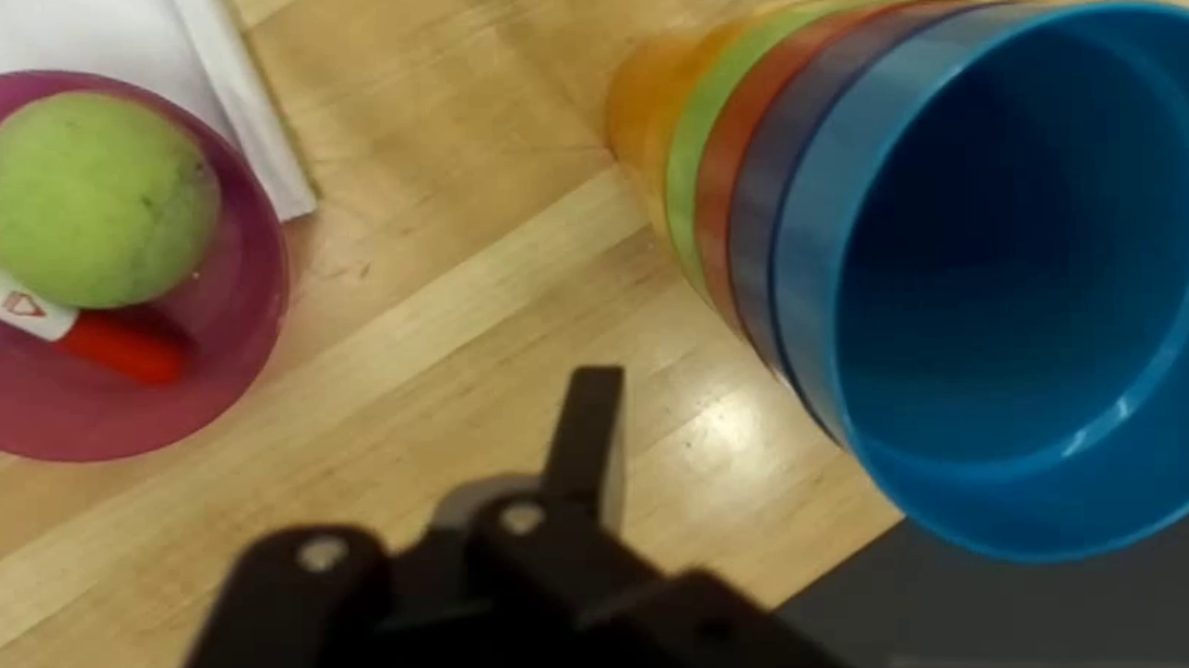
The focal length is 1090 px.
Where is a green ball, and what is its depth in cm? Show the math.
Position in the image: (94, 176)
Edges: (45, 296), (140, 106)
Apparent size = sqrt((140 - 45)^2 + (296 - 106)^2) = 212 px
Actual size ≈ 6.0 cm
Distance from the camera = focal length * actual size / apparent size = 1090 * 6.0 / 212 = 30.8 cm
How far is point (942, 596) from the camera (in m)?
0.512
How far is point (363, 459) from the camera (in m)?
0.403
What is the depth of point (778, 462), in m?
0.446
